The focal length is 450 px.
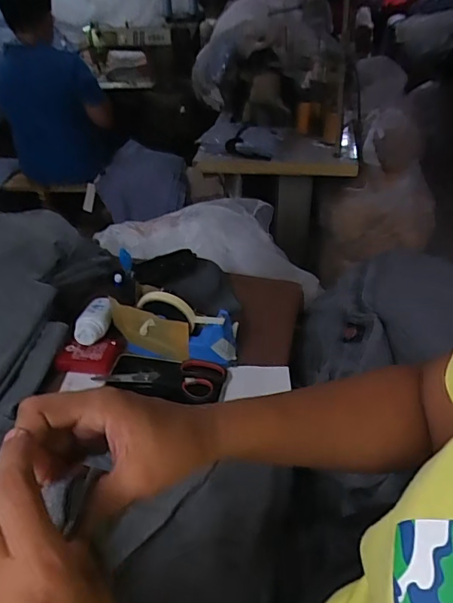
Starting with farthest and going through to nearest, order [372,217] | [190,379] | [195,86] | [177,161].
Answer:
[177,161] → [195,86] → [372,217] → [190,379]

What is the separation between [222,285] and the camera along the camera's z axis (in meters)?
0.76

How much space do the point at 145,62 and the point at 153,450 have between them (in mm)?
2117

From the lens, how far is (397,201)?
1.32m

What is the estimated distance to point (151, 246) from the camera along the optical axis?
96.3 cm

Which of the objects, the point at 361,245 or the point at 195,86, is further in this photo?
the point at 195,86

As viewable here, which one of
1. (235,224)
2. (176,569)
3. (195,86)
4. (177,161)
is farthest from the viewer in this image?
(177,161)

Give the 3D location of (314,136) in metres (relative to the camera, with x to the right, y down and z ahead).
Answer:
(0.300, -0.566, 1.544)

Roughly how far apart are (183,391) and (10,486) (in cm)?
41.8

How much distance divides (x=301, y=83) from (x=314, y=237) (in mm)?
483

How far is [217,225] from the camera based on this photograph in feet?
3.27

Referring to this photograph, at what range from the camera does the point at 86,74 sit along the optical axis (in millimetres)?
1696

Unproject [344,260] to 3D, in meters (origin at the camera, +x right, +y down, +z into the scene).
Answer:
(0.378, -0.132, 1.447)

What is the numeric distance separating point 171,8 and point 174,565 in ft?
8.48

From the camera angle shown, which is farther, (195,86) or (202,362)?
(195,86)

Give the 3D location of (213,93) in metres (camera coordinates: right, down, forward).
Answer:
(-0.051, -0.804, 1.743)

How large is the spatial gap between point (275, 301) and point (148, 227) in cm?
39.4

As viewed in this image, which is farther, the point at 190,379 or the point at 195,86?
the point at 195,86

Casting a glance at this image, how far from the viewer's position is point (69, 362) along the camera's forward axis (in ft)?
2.12

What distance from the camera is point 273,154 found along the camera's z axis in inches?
55.53

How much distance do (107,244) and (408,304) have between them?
25.30 inches

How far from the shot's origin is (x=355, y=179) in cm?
136.8

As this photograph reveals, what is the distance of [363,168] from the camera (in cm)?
144.6
